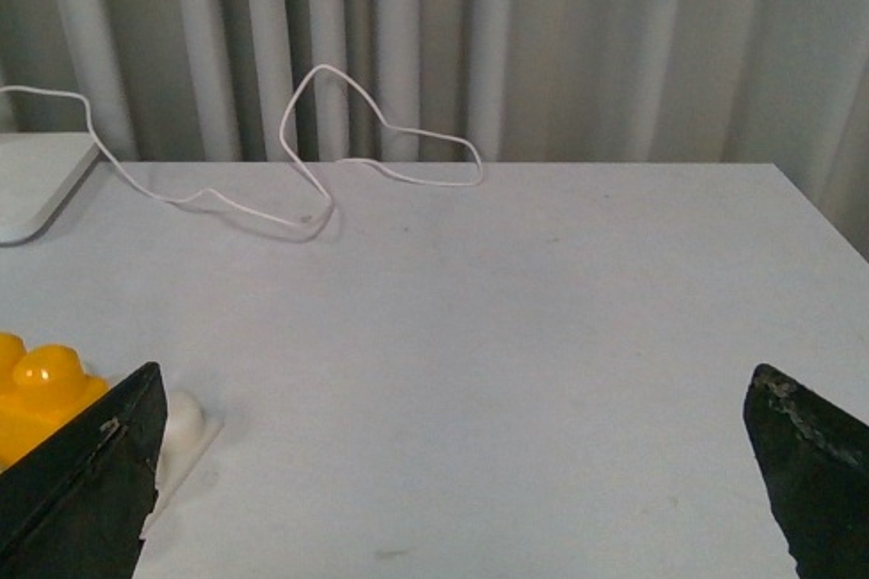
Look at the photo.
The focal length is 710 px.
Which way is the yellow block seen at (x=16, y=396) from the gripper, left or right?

left

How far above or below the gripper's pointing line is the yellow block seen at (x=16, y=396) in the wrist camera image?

5.5 inches down

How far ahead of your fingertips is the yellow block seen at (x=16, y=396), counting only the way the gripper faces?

around 5.5 inches

